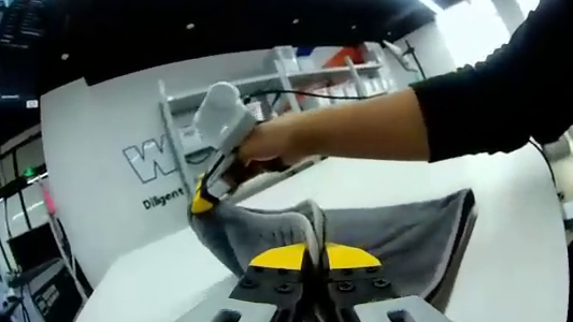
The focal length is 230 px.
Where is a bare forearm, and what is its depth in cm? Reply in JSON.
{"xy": [383, 128], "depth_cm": 25.7}
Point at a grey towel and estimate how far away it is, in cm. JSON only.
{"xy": [418, 239], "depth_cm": 23.7}
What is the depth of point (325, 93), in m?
3.291
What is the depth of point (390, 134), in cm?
25.5
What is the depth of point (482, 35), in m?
3.633
